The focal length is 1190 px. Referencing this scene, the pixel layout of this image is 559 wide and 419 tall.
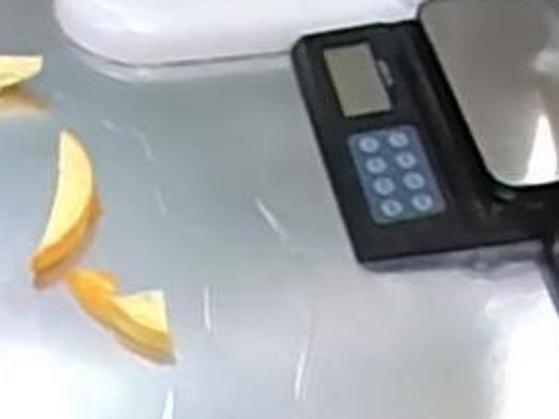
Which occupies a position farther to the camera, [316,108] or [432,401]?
[316,108]

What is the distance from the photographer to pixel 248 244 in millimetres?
692

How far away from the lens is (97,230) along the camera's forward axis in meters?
0.696

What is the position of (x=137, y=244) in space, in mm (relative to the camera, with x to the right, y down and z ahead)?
(-83, 20, 692)

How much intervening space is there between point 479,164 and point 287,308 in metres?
0.137

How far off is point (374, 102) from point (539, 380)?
0.660 feet

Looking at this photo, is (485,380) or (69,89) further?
(69,89)

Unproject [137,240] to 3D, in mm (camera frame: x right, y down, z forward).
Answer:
(-83, 18, 694)

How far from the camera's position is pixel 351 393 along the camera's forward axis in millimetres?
647

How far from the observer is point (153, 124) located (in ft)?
2.488

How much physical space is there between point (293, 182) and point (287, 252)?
1.94 inches

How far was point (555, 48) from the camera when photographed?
73.8 cm

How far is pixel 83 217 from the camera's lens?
67.9 centimetres

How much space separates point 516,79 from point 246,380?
24.7cm

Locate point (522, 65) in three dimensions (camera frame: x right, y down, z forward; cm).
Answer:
(14.7, -8.7, 73.0)

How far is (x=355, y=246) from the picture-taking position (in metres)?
0.686

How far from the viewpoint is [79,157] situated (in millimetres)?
702

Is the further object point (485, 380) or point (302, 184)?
point (302, 184)

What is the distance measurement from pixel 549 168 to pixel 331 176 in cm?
12.8

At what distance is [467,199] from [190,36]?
0.728 feet

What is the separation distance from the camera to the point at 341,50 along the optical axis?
2.537 feet
